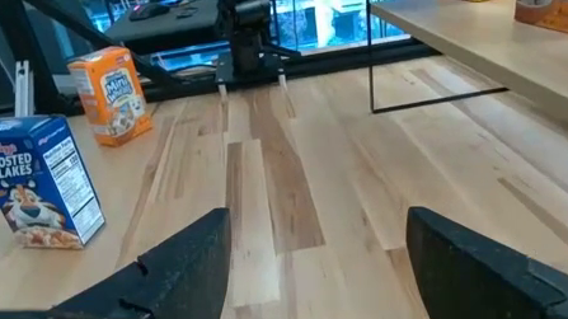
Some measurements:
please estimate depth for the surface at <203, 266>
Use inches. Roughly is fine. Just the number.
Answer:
3
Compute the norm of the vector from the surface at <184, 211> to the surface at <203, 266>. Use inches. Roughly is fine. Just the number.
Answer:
14
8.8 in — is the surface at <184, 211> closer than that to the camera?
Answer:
no
